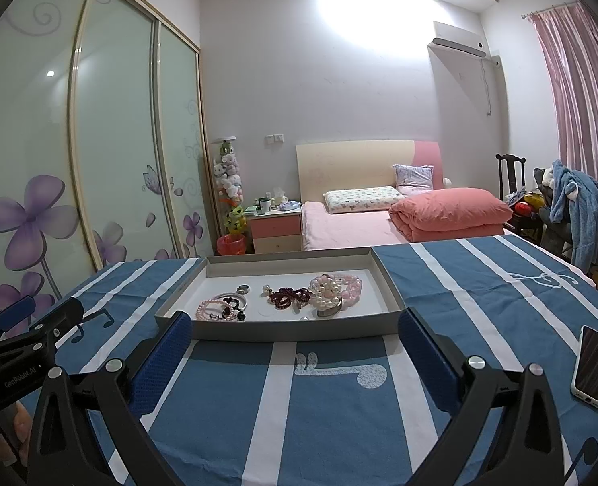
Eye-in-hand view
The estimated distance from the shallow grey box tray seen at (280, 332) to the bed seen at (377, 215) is 166 cm.
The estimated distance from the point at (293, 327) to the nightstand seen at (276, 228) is 189 cm.
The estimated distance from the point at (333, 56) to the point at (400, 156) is 121 cm.
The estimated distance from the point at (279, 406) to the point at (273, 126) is 237 cm.
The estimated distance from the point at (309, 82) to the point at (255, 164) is 98 cm.
